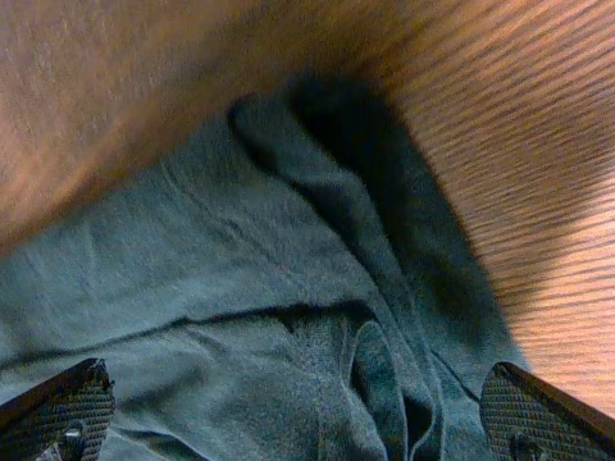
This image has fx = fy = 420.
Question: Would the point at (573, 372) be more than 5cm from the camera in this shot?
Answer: Yes.

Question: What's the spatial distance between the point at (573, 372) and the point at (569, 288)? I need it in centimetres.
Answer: 3cm.

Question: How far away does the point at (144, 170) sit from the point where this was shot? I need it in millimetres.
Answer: 137mm.

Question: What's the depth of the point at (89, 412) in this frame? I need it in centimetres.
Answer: 8cm.

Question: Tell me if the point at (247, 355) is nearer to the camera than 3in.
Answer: No.

